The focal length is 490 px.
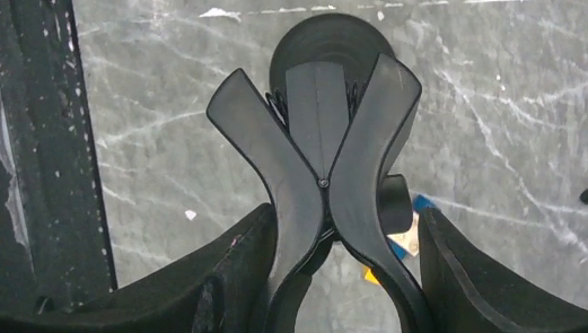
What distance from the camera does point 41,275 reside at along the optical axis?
1.547 ft

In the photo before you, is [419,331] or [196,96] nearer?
[419,331]

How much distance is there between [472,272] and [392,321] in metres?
0.41

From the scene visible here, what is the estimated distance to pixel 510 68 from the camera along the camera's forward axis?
0.42 m

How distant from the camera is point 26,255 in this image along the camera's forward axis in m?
0.47

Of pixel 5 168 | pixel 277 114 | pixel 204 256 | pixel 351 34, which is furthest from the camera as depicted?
pixel 5 168

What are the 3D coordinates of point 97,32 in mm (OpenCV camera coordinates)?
(-161, -112, 432)

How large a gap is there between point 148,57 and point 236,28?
7.8 cm

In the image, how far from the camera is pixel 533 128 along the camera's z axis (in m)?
0.43

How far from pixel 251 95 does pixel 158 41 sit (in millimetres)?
332

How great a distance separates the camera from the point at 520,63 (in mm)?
423

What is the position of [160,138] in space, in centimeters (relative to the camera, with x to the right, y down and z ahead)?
(-11.4, -2.5, 44.7)

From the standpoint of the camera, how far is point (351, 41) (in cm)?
41.7

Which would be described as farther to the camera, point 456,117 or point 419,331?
point 456,117

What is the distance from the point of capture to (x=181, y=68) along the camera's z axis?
435mm

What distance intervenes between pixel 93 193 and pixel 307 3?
0.25 meters

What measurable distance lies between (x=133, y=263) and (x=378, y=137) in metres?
0.40

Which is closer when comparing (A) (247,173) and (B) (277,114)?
(B) (277,114)

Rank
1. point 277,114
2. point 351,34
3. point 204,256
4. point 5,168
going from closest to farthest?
1. point 204,256
2. point 277,114
3. point 351,34
4. point 5,168

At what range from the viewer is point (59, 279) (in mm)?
472

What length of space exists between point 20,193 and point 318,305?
280 millimetres

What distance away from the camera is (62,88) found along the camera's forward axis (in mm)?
442

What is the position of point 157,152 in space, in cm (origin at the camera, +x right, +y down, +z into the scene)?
(-11.7, -1.2, 45.0)
